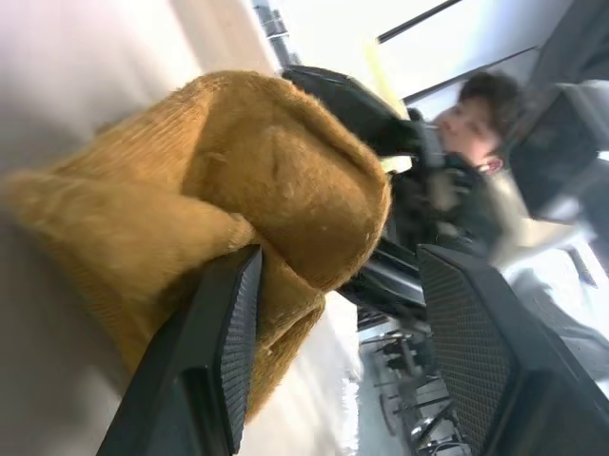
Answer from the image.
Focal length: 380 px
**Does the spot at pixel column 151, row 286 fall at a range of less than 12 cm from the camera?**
Yes

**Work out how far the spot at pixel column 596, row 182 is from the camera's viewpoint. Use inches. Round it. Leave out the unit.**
5

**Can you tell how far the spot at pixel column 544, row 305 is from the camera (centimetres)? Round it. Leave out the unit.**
19

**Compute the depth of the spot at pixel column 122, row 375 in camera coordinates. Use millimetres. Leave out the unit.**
81

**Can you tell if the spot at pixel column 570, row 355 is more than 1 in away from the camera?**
Yes

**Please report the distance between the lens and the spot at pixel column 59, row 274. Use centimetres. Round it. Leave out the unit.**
8

